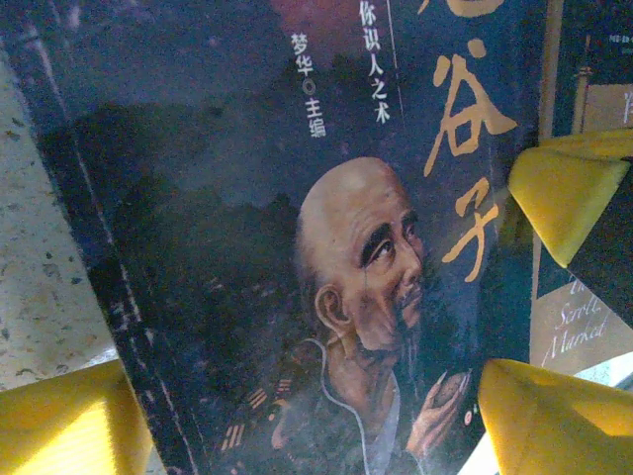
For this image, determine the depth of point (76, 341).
around 10.1 centimeters
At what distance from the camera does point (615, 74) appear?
around 18.7 centimeters
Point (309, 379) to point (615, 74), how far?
around 20.8 centimeters
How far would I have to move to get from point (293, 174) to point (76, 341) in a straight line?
around 7.4 centimeters
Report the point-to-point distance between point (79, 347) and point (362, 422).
around 8.1 centimeters
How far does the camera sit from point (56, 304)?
around 9.7 centimeters
